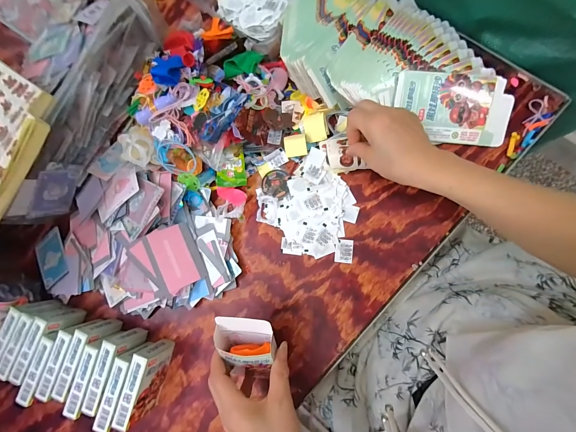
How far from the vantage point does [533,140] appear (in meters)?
0.354

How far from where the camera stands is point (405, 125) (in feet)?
1.020

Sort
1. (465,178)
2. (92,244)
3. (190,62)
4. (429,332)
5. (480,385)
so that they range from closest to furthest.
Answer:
(480,385), (465,178), (429,332), (190,62), (92,244)

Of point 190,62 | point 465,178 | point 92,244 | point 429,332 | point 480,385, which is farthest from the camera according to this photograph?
point 92,244

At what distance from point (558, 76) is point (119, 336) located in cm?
70.4

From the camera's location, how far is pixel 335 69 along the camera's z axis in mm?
353

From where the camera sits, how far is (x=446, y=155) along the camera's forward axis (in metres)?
0.303

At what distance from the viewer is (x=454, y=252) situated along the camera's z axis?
402 mm

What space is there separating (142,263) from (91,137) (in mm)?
228

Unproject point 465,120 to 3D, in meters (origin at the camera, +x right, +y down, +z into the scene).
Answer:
(0.231, -0.125, 0.359)

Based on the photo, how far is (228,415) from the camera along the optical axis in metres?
0.285

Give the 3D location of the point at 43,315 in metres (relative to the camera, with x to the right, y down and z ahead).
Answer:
(-0.350, 0.142, 0.393)

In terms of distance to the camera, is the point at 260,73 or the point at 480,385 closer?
the point at 480,385

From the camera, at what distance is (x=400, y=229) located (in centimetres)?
37.5

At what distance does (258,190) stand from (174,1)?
1.281ft

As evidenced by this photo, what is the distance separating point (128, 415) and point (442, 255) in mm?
475

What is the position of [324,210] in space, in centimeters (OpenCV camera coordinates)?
(5.1, -0.8, 38.6)

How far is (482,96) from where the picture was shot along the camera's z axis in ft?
1.146

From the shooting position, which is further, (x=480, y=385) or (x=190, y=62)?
(x=190, y=62)

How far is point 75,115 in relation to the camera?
40.6 cm

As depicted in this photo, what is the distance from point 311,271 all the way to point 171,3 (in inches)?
20.97

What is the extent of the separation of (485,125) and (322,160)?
216 mm

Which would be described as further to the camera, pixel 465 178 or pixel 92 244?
pixel 92 244
